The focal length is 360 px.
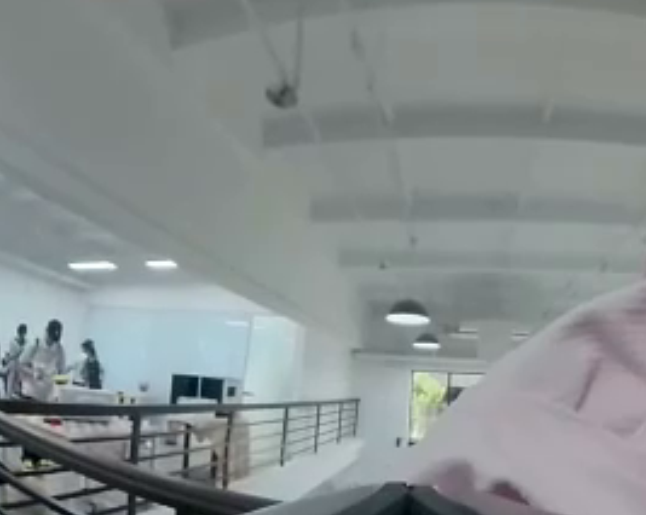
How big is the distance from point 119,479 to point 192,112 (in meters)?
2.895

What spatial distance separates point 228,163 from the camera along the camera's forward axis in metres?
3.598

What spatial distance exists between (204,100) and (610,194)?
4.453 metres

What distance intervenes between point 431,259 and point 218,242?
327.1cm

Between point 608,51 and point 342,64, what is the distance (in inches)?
79.05

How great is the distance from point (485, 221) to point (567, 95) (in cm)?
200.5

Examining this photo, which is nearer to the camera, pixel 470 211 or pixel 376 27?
pixel 376 27

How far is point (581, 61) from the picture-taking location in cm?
218.3

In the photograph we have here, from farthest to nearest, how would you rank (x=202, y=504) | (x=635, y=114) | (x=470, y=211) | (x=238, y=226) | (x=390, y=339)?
(x=390, y=339), (x=470, y=211), (x=238, y=226), (x=635, y=114), (x=202, y=504)

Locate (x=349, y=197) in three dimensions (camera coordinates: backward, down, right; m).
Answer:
(-4.577, -0.759, 0.319)

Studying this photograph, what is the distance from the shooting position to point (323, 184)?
14.965 feet

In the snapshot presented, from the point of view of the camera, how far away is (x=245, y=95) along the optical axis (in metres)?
3.173

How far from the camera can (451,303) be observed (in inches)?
230.74

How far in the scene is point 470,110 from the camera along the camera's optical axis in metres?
3.022

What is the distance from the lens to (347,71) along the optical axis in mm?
2848

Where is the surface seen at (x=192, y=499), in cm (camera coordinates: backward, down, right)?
(-84.2, 61.9, -37.1)

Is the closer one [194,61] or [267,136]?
[194,61]

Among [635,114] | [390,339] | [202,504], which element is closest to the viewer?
[202,504]

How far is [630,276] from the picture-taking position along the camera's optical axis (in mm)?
4543

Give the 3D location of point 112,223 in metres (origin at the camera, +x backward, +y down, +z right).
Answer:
(-2.475, -0.254, -1.457)

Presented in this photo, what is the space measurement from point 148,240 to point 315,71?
72.99 inches

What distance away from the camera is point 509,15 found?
205.3cm
